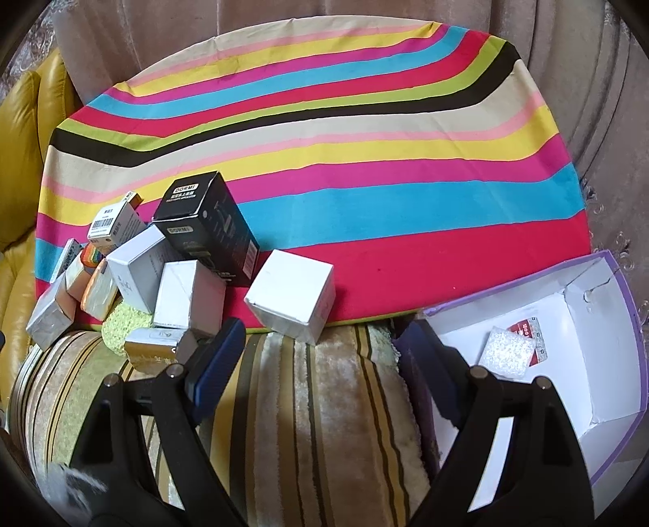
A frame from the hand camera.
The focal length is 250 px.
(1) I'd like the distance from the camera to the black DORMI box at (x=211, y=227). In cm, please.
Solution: 13.3 centimetres
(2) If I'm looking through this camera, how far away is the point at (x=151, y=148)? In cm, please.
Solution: 35.8 centimetres
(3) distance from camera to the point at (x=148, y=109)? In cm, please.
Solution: 39.2 centimetres
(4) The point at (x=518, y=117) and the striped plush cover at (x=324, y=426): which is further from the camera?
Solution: the point at (x=518, y=117)
